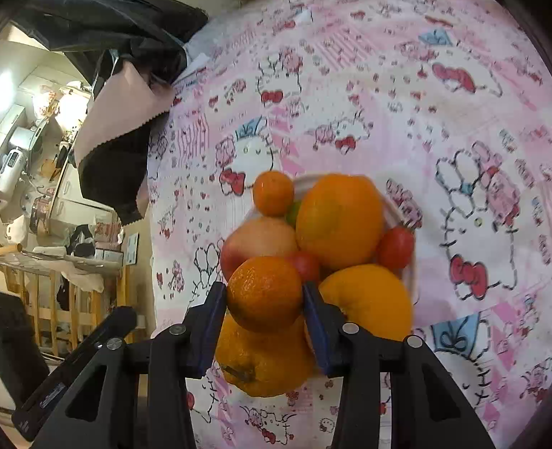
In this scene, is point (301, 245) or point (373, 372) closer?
point (373, 372)

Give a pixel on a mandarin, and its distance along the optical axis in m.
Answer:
(264,294), 0.107 m

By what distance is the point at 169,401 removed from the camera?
0.04m

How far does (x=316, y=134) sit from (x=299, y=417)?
12.88 inches

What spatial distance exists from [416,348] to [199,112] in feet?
1.62

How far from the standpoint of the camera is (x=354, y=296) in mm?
122

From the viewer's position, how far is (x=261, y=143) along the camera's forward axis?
297 mm

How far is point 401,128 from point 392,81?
7.4 centimetres

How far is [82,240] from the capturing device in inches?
63.46

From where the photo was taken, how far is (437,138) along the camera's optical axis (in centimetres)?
16.8

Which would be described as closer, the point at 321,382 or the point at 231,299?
the point at 231,299

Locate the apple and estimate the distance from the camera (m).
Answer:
(258,240), 0.179 m

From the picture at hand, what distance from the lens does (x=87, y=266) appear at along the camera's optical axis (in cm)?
103.1

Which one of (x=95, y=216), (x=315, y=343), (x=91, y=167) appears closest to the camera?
(x=315, y=343)

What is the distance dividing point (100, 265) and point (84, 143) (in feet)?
3.98

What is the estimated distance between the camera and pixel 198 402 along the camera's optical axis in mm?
244

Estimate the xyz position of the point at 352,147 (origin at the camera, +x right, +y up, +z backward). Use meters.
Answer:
(0.082, 0.083, -0.217)

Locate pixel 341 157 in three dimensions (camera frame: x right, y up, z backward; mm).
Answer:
(70, 71, -221)

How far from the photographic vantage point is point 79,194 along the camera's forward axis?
5.552 feet
